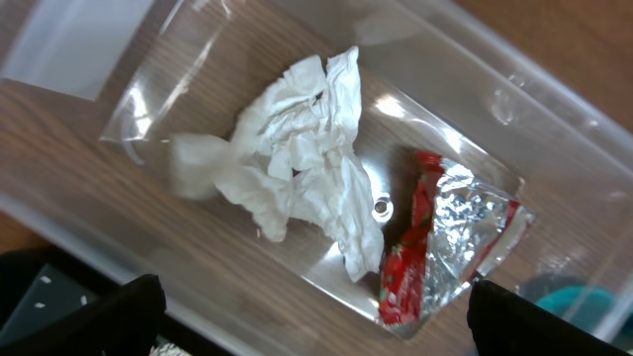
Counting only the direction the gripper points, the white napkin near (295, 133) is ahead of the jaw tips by 13.4 centimetres.
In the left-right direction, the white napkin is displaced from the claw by 1.4 centimetres to the left.
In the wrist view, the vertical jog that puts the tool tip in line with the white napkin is 0.5 centimetres up.
